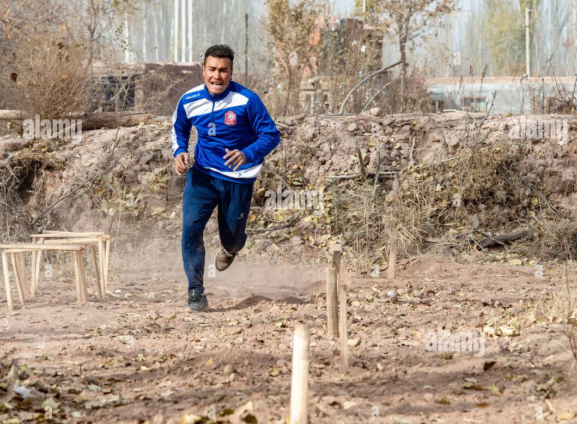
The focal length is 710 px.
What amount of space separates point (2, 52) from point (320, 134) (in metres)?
9.15

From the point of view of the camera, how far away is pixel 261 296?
6410 mm

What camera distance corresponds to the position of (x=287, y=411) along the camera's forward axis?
3.44 metres

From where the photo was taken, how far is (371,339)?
196 inches

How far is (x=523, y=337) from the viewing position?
15.5 ft

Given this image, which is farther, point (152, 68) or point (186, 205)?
point (152, 68)

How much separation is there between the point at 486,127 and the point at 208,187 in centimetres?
552

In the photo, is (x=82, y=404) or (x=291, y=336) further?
(x=291, y=336)

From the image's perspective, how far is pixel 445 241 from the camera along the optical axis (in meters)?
8.66

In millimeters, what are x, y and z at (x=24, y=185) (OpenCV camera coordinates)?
(-3657, -372, 9868)

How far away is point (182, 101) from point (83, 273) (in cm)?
171

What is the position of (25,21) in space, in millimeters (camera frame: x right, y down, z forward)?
(-6265, -4532, 17053)

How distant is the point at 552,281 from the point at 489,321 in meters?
1.99

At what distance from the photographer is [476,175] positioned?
9.32 meters

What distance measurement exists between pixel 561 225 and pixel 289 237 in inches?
130

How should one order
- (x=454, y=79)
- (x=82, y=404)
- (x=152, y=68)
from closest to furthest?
1. (x=82, y=404)
2. (x=152, y=68)
3. (x=454, y=79)

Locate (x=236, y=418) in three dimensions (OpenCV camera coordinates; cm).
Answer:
(-25, 97, 333)

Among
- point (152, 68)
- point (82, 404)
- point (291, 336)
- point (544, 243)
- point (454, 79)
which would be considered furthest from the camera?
point (454, 79)

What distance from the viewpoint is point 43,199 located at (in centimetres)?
974

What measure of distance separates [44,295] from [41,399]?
3.10m

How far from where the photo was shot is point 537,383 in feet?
12.5

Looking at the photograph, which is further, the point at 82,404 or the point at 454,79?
the point at 454,79

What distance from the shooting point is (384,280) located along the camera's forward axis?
7.35 metres
